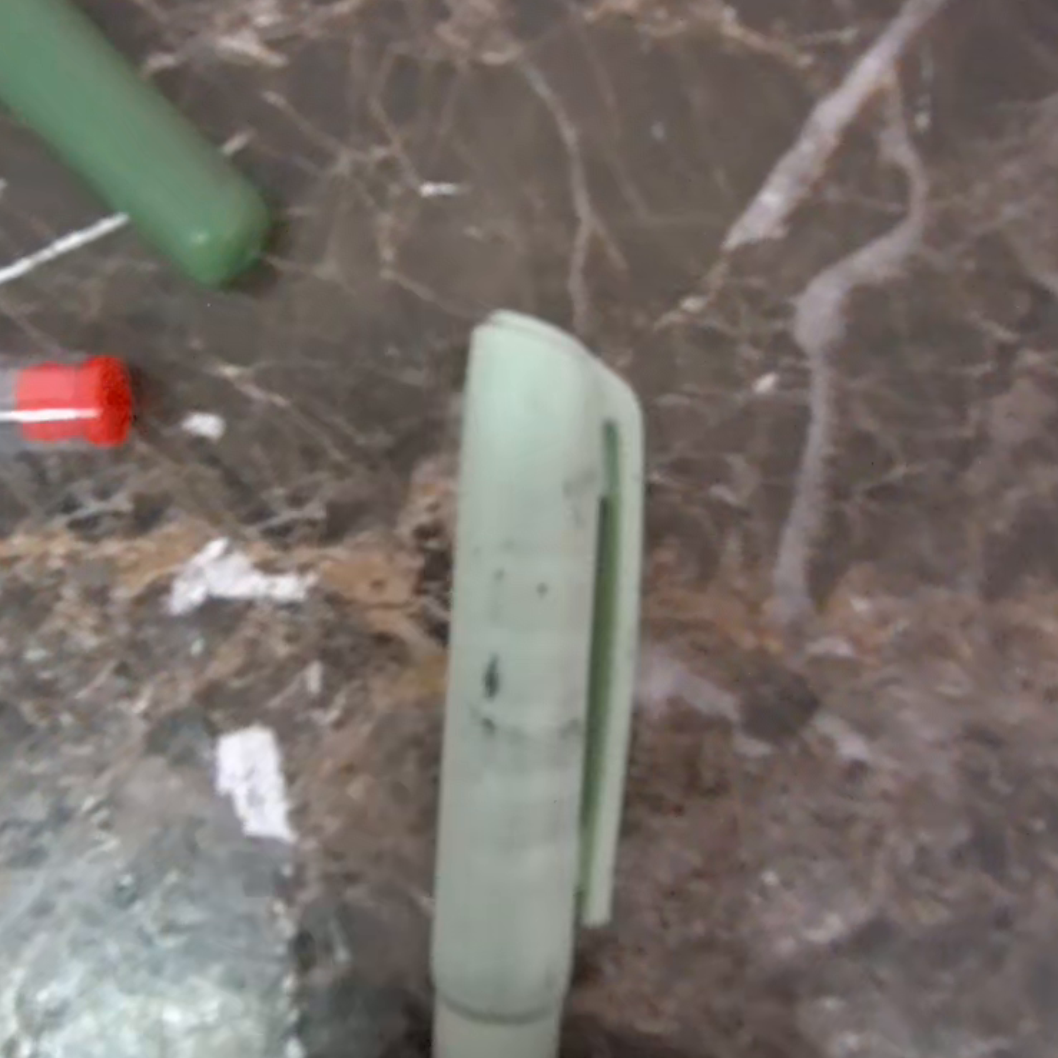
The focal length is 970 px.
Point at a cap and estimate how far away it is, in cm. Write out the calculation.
Pixel: (72, 397)
Endpoints: (15, 401), (133, 401)
Size in pixels = 133 - 15 = 118 px
Actual size ~ 1.1 cm
Distance from the camera = focal length * actual size / size in pixels = 970 * 1.1 / 118 = 9.0 cm
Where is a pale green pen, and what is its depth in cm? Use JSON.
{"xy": [549, 433], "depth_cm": 8.6}
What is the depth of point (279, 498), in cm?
9.7
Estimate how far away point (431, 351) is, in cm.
9.6
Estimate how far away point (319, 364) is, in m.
0.097
